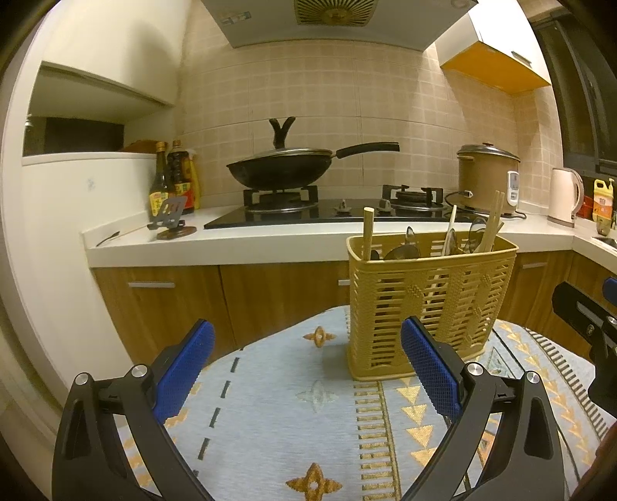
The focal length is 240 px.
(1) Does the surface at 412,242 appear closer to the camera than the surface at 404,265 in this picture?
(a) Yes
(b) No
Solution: (b) No
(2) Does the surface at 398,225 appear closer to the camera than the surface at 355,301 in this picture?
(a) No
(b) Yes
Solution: (a) No
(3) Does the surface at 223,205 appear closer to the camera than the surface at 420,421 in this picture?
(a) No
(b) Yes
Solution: (a) No
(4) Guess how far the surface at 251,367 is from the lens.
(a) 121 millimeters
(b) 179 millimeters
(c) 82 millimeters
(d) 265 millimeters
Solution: (d) 265 millimeters
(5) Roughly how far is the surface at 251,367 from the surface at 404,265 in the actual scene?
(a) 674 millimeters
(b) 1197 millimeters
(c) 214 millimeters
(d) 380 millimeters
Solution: (c) 214 millimeters
